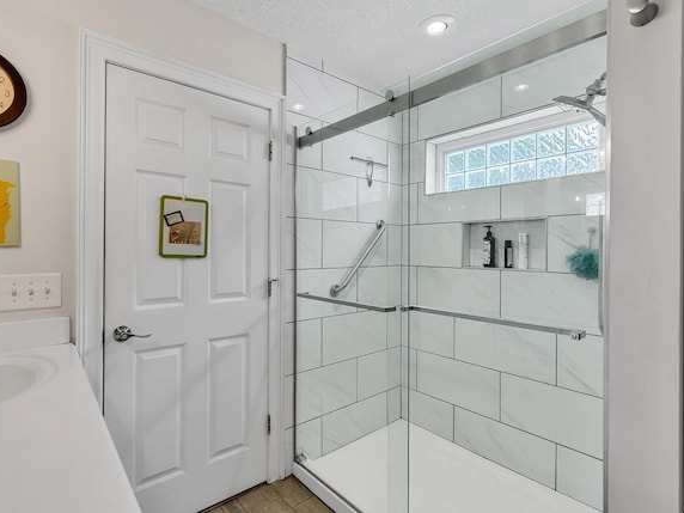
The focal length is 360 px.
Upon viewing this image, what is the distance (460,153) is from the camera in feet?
7.40

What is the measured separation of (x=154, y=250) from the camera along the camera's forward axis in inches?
60.0

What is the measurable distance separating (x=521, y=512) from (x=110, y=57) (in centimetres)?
264

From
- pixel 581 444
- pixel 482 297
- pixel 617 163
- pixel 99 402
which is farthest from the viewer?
pixel 482 297

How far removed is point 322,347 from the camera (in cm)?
198

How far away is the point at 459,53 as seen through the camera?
2050mm

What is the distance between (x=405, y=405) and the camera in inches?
69.1

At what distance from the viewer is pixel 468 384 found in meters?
2.15

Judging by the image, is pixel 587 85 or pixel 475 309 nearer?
pixel 587 85

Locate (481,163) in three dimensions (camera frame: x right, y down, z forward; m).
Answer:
(0.83, -0.56, 2.17)

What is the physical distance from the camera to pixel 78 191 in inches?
52.5

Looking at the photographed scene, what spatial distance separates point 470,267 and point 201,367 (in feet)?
5.12

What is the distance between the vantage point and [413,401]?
2.13m

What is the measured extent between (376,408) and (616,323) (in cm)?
139

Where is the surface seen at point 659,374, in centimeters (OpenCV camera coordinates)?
(45, 17, 52)

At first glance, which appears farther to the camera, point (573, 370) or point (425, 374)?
point (425, 374)

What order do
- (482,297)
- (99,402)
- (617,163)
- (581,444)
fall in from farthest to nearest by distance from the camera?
(482,297) → (581,444) → (99,402) → (617,163)

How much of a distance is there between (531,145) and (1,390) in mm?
2413

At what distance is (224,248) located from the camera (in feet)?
5.64

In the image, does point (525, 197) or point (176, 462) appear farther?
point (525, 197)

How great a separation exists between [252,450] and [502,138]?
217 cm

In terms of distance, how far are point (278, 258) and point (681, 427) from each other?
1.63 m

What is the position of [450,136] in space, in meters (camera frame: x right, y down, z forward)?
(0.66, -0.73, 2.20)
